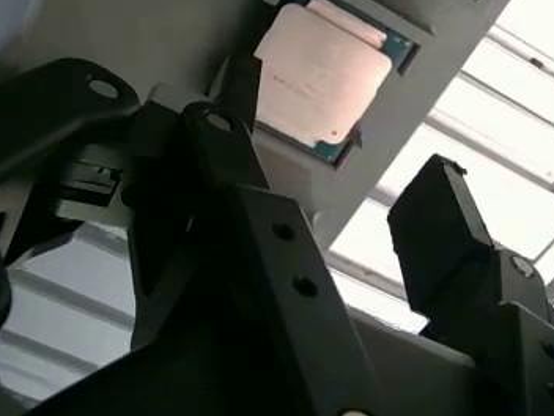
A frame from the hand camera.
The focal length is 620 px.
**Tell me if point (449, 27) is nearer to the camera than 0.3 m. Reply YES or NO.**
YES

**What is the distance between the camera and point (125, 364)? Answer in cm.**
7.1 cm

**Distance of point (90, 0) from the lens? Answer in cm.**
21.4 cm

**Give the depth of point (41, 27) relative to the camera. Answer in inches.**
8.7 in

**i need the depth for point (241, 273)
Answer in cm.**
8.1 cm

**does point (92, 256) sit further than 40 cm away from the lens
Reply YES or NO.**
NO

